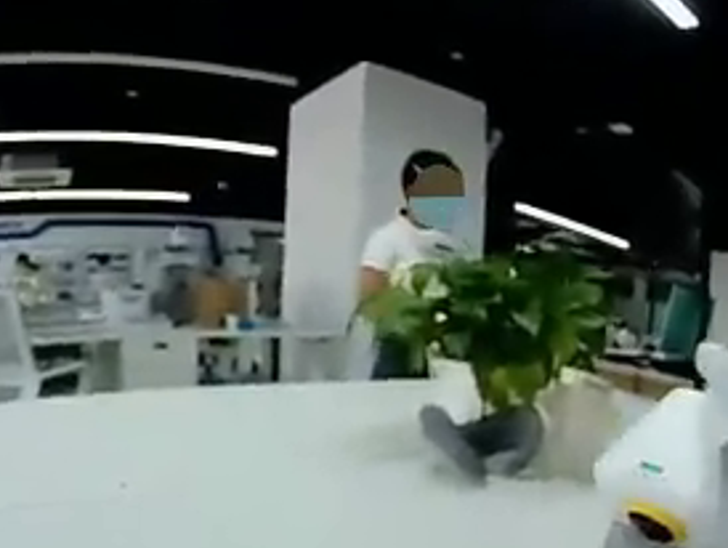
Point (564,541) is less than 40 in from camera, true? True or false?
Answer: true
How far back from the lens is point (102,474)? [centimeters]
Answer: 56.1 cm
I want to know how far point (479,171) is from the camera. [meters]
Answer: 3.752 m
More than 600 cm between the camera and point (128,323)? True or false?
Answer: false
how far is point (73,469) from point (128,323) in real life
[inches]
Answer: 91.1 in
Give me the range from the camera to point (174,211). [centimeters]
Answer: 552.5 cm
